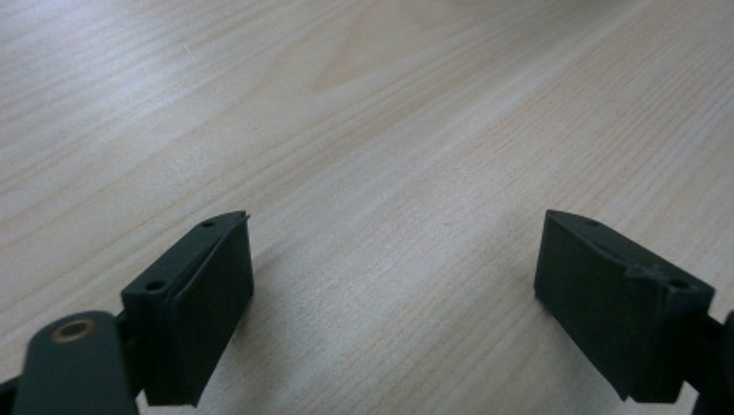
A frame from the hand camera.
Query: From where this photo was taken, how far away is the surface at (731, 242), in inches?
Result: 4.4
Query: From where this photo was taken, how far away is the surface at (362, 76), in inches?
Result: 5.6
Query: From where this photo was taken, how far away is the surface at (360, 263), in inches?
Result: 4.2
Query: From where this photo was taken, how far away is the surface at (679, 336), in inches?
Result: 2.4
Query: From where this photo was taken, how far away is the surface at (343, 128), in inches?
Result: 5.1
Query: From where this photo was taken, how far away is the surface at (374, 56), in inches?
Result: 5.8
